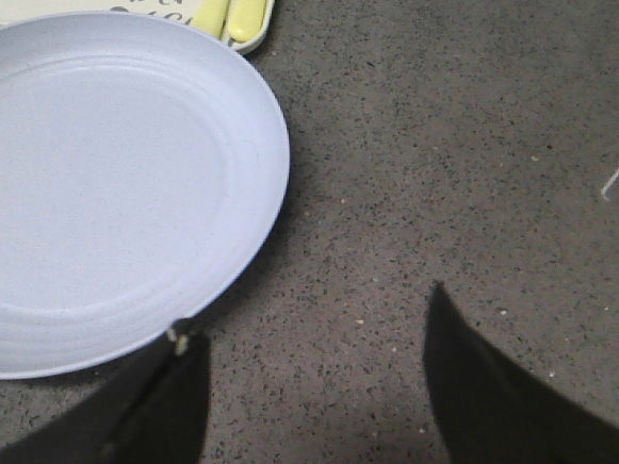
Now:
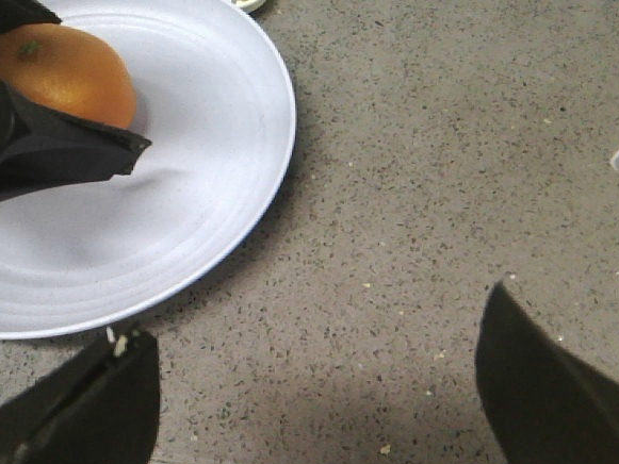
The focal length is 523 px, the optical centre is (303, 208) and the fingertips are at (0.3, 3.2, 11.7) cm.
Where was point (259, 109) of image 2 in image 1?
[254, 147]
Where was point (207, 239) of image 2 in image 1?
[202, 277]
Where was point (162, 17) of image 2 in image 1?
[160, 59]
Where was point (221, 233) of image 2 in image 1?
[216, 271]
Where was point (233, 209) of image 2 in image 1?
[229, 246]
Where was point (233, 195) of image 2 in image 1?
[229, 232]
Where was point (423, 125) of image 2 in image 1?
[414, 162]
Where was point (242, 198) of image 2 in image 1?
[237, 236]
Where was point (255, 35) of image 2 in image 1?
[250, 77]
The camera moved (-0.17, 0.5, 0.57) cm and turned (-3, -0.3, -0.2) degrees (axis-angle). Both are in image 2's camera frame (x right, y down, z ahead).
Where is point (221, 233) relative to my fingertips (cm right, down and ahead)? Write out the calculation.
Same point in image 1: (216, 271)
Lens distortion: small
Without the rotation = (216, 271) rotated by (3, 0.3, 0.2) degrees = (219, 243)
Disparity in y = 243 - 233 = 10 px
Pixels from centre = 243 - 208 = 35 px
Depth = (focal length * move down - pixels from centre * move ahead) / disparity = (523 * 0.5 - 35 * 0.57) / 10 = (261.5 - 19.95) / 10 = 241.55 / 10 = 24.2 cm
Right of the camera = (x - centre x) * depth / focal length = (221 - 303) * 24.2 / 523 = -3.8 cm
Down from the camera = (y - centre y) * depth / focal length = (233 - 208) * 24.2 / 523 = 1.2 cm
Offset = (right, down, depth) - fingertips = (-3.8, 1.2, 24.2) - (0.3, 3.2, 11.7) = (-4.1, -2.0, 12.5) cm
Between the fingers? no
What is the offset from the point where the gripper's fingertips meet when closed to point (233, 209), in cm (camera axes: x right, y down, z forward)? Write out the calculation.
Same point in image 1: (229, 246)
Lens distortion: small
Without the rotation = (229, 246) rotated by (3, 0.3, 0.2) degrees = (232, 218)
Disparity in y = 218 - 209 = 9 px, too small to triangulate
Depth ~ 25.9 cm
Right of the camera = (x - centre x) * depth / focal length = (233 - 303) * 25.9 / 523 = -3.5 cm
Down from the camera = (y - centre y) * depth / focal length = (209 - 208) * 25.9 / 523 = 0.0 cm
Offset = (right, down, depth) - fingertips = (-3.5, 0.0, 25.9) - (0.3, 3.2, 11.7) = (-3.8, -3.2, 14.2) cm
Between the fingers? no
